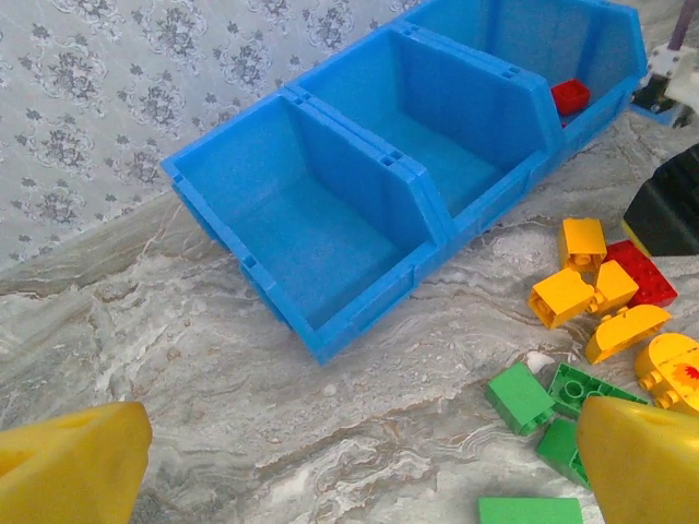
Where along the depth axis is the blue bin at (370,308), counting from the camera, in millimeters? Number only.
363
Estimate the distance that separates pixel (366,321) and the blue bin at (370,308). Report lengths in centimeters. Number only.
1.5
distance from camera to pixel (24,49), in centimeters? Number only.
41.0
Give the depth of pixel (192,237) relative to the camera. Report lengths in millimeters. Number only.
509
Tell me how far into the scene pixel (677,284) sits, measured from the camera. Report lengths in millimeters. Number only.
375
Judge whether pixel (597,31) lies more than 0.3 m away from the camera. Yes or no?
Yes
